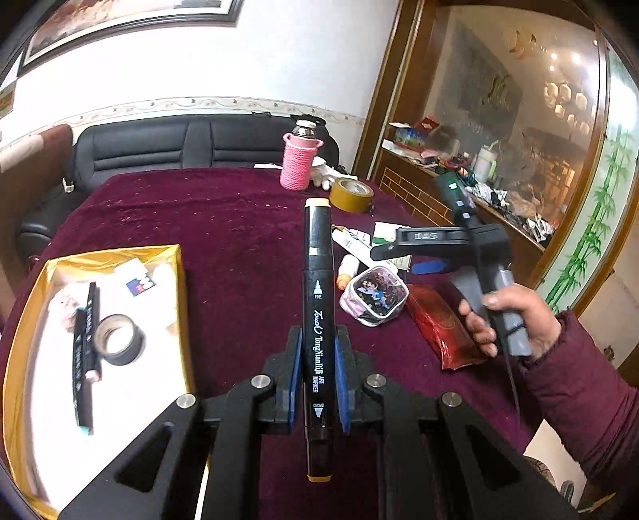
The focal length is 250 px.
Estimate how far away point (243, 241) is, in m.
0.390
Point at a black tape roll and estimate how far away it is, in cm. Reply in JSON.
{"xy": [118, 339], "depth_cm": 19.0}
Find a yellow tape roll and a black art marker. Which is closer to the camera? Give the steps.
Yellow tape roll: at (351, 195), depth ≈ 56.5 cm
Black art marker: at (318, 280), depth ≈ 10.9 cm
Comparison: 10.9 < 56.5
Closer: black art marker
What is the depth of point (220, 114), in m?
1.261
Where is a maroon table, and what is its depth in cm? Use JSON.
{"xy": [224, 223], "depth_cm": 42.0}
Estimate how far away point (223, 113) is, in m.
1.268
